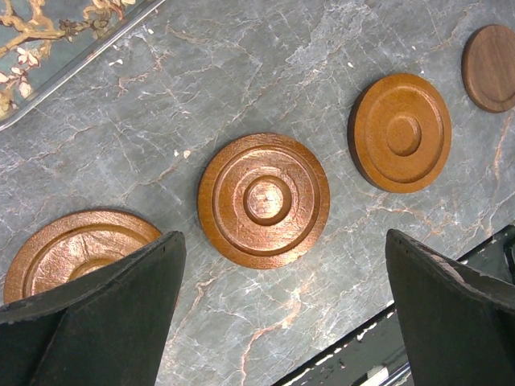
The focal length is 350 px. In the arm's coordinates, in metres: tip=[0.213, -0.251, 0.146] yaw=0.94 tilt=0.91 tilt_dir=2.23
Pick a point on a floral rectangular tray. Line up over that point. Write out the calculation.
Floral rectangular tray: pixel (20, 43)
Spot straight below the gripper: (230, 214)
Offset right in the image: about -0.134 m
Offset up in the image: about 0.115 m
Image right, in the arm's axes = (cos(yaw), sin(yaw)) = (cos(0.94), sin(0.94)) = (0.590, 0.808)
Image up, in the arm's axes = (-sin(yaw), cos(yaw)) = (-0.808, 0.590)
Move = offset right * image right + offset up * image up = -0.134 * (0.590, 0.808) + 0.115 * (-0.808, 0.590) = (-0.172, -0.040) m
Goal = tip + move = (0.213, -0.251) + (-0.172, -0.040) = (0.041, -0.291) m
Distance to move = sqrt((-0.172)^2 + (-0.040)^2) = 0.177 m
Lined up already (within 0.02 m)? 0.177 >= 0.02, so no
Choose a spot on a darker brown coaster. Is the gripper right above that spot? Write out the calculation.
Darker brown coaster: pixel (264, 188)
Spot straight below the gripper: (230, 214)
Offset right in the image: about 0.029 m
Offset up in the image: about 0.020 m
Image right, in the arm's axes = (cos(yaw), sin(yaw)) = (cos(0.94), sin(0.94)) = (0.590, 0.808)
Image up, in the arm's axes = (-sin(yaw), cos(yaw)) = (-0.808, 0.590)
Move = offset right * image right + offset up * image up = 0.029 * (0.590, 0.808) + 0.020 * (-0.808, 0.590) = (0.001, 0.035) m
Goal = tip + move = (0.213, -0.251) + (0.001, 0.035) = (0.214, -0.216) m
Distance to move = sqrt(0.001^2 + 0.035^2) = 0.035 m
Lined up (within 0.02 m)? 0.035 >= 0.02, so no
